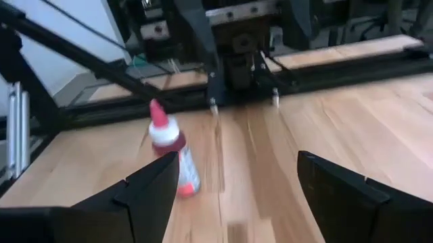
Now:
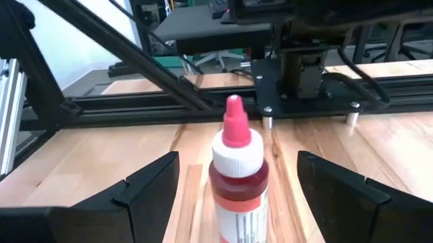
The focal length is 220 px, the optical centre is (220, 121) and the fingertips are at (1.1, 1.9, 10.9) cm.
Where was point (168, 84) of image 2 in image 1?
[136, 90]
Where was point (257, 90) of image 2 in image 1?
[208, 85]
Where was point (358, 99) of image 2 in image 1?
[278, 85]
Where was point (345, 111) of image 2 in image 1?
[268, 95]
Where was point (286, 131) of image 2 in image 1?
[228, 116]
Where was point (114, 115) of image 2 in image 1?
[100, 117]
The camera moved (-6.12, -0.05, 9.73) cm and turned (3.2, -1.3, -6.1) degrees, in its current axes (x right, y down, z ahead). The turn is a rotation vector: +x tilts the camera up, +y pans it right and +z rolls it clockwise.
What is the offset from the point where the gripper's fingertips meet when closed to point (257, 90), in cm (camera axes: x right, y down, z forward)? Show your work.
In image 1: (208, 85)
Lens distortion: small
Without the rotation = (208, 85) rotated by (-3.2, 1.3, 6.1) degrees = (216, 97)
Parallax in x = 216 - 257 = -41 px
Pixels from centre = 216 - 220 = -4 px
Depth = (focal length × move right - pixels from centre × move ahead) / parallax = (220 × (-6.12) - (-4) × 9.73) / (-41) = (-1346.4 - (-38.92)) / (-41) = -1307.48 / (-41) = 31.9 cm
Right of the camera = (x - centre x) × depth / focal length = (257 - 220) × 31.9 / 220 = 5.4 cm
Down from the camera = (y - centre y) × depth / focal length = (90 - 121) × 31.9 / 220 = -4.5 cm
Offset = (right, down, depth) - fingertips = (5.4, -4.5, 31.9) - (1.1, 1.9, 10.9) = (4.3, -6.4, 21.0) cm
Is that point where the fingertips would close? no
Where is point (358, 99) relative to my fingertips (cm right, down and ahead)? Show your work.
In image 1: (278, 85)
Lens distortion: small
Without the rotation = (278, 85) rotated by (-3.2, 1.3, 6.1) degrees = (286, 104)
Parallax in x = 286 - 358 = -72 px
Pixels from centre = 286 - 220 = 66 px
Depth = (focal length × move right - pixels from centre × move ahead) / parallax = (220 × (-6.12) - 66 × 9.73) / (-72) = (-1346.4 - 642.18) / (-72) = -1988.58 / (-72) = 27.6 cm
Right of the camera ≈ 17.5 cm
Down from the camera ≈ -2.8 cm
Offset = (right, down, depth) - fingertips = (17.5, -2.8, 27.6) - (1.1, 1.9, 10.9) = (16.4, -4.7, 16.7) cm
Is that point where the fingertips would close? no
